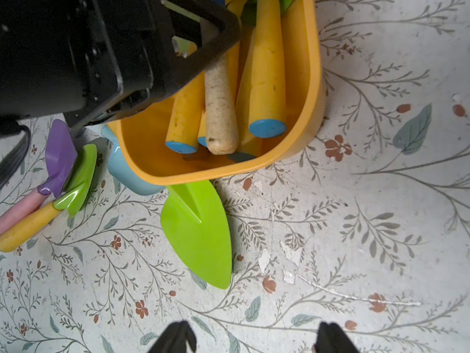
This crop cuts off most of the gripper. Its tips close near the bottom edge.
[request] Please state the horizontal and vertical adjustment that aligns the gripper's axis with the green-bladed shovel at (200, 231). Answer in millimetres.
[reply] 53 millimetres left and 71 millimetres down
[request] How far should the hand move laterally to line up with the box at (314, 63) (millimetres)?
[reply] 31 millimetres right
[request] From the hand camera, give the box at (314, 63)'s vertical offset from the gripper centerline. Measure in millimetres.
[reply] 72 millimetres up
